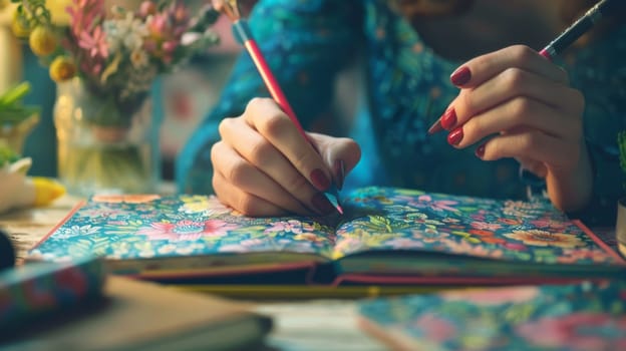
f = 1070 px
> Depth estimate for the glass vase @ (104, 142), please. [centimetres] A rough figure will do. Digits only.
105
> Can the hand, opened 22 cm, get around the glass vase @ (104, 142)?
Yes.
